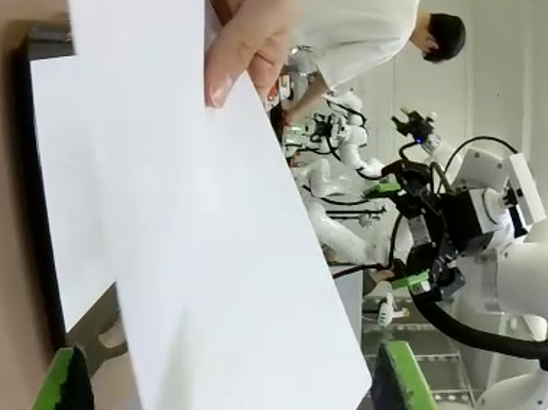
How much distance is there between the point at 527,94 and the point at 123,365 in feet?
12.12

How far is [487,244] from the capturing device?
0.58m

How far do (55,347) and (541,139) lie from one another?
3.59 meters

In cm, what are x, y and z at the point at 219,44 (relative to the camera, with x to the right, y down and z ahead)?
(-2.6, -7.9, 24.5)

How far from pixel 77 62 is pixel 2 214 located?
0.21m

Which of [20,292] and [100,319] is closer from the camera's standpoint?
[20,292]

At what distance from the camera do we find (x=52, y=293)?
483mm

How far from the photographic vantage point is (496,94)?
4.18 metres

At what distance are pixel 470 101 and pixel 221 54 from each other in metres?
5.10

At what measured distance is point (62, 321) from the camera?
1.620 feet

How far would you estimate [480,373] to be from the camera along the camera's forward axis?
15.003 feet

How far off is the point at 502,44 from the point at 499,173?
4012 mm

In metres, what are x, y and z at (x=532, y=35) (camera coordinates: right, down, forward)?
(1.906, -1.204, 3.333)

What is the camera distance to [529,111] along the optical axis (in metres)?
3.51

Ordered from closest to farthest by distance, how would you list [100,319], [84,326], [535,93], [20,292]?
[20,292] → [84,326] → [100,319] → [535,93]

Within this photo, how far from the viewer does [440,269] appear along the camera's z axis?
53.3 centimetres

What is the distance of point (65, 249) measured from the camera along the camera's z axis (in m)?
0.54

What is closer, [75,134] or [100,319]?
[75,134]

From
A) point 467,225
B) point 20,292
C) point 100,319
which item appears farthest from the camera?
point 100,319

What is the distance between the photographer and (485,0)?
4227mm

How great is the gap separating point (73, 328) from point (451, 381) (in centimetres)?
504.7

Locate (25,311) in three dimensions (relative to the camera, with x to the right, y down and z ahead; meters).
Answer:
(-0.243, 0.107, 0.467)

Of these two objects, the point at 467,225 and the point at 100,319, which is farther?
the point at 100,319
